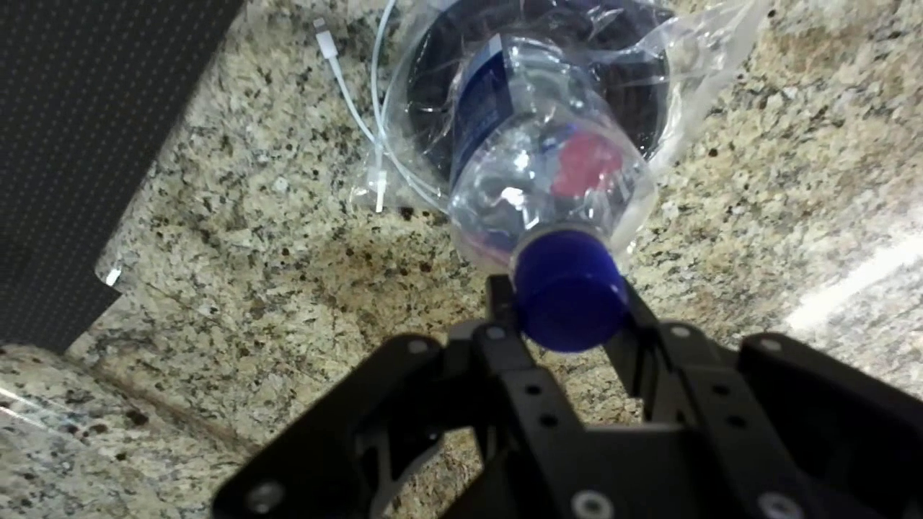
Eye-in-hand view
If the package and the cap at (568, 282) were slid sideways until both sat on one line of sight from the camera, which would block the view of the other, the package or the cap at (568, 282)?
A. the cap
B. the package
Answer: A
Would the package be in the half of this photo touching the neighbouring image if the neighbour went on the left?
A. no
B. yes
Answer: A
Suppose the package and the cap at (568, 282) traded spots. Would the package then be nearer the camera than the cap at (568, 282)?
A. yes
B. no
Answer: A
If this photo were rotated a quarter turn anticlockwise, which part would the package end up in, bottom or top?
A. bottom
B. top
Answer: B
